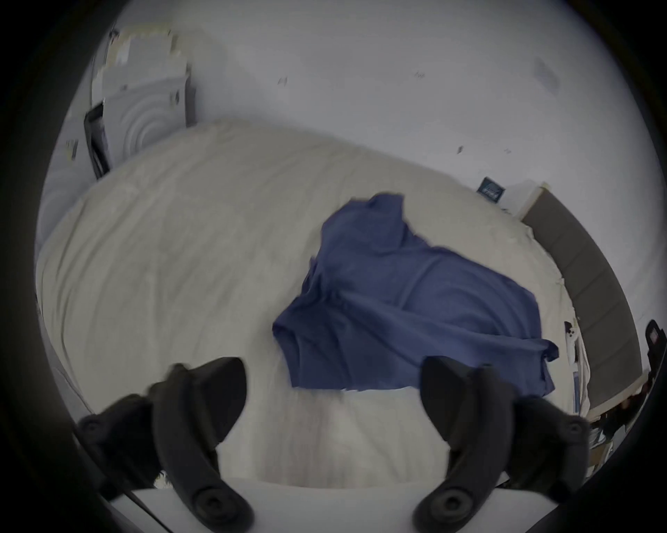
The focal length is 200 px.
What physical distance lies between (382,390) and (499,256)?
0.541 metres

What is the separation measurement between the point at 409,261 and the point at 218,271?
300 millimetres

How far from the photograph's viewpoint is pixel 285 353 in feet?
0.640

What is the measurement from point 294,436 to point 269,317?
0.138 metres

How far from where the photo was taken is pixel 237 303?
0.221 metres

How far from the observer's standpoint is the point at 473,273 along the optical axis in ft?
1.184

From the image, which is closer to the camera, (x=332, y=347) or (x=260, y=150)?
(x=332, y=347)

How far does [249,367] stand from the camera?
0.593ft

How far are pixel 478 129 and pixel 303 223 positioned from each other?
1.061 metres

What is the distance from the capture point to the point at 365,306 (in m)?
0.234

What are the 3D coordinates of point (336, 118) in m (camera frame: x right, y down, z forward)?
(0.014, -0.753, 0.809)

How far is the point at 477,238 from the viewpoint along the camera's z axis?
47.4 centimetres

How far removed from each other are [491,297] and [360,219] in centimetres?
32.2

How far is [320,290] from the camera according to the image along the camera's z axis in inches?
9.79

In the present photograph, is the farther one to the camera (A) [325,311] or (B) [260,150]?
(B) [260,150]

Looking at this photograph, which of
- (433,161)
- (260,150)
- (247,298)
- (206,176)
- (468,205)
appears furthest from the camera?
(433,161)

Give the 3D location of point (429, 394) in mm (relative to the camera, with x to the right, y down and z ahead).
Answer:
(49, 65, 79)

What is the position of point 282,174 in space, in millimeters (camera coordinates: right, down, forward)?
(-125, -225, 431)

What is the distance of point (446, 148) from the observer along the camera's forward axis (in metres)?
0.792

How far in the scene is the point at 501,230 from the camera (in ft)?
1.945

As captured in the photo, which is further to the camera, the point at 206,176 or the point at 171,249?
the point at 206,176

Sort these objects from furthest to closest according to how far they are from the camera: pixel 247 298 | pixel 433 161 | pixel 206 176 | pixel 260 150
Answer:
pixel 433 161
pixel 260 150
pixel 206 176
pixel 247 298

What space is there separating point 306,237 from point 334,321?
0.151 metres
